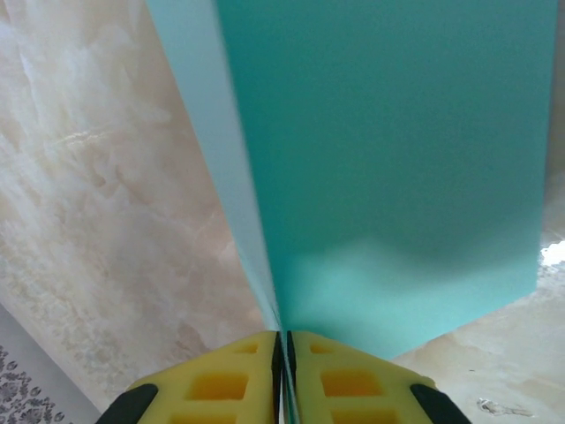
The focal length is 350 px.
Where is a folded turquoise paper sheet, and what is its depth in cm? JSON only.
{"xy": [388, 177], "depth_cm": 8.5}
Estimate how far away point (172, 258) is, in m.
0.171
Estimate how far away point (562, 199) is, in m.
0.070
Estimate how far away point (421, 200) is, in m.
0.084
